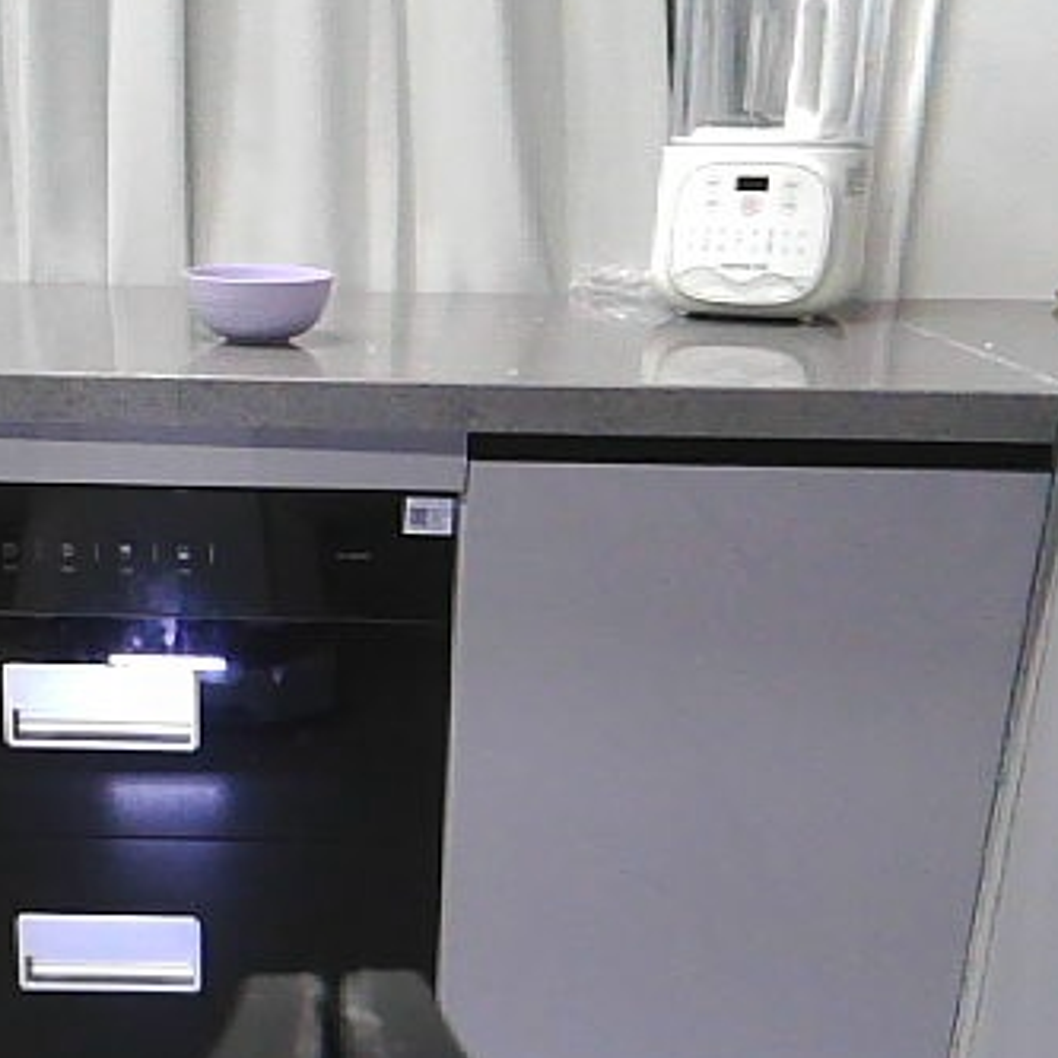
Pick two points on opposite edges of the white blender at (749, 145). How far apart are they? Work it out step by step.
True size ≈ 18.3 cm
Edges: (672, 139), (868, 155)
Apparent size = √((868 − 672)² + (155 − 139)²) = 197 px
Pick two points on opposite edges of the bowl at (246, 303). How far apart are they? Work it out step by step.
True size ≈ 11.3 cm
Edges: (192, 303), (325, 303)
Apparent size = 325 − 192 = 133 px
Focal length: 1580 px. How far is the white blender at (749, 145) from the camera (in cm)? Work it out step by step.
Depth = focal length × true size / apparent size = 1580 × 18.3 / 197 = 146.8 cm
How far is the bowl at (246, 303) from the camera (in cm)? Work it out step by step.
Depth = focal length × true size / apparent size = 1580 × 11.3 / 133 = 134.2 cm
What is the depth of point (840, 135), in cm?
149.7
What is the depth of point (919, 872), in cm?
135.5
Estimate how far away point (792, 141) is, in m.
1.494
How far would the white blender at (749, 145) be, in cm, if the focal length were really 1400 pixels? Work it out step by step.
Depth = focal length × true size / apparent size = 1400 × 18.3 / 197 = 130.1 cm
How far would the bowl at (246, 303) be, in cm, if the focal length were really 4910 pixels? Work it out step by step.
Depth = focal length × true size / apparent size = 4910 × 11.3 / 133 = 417.2 cm
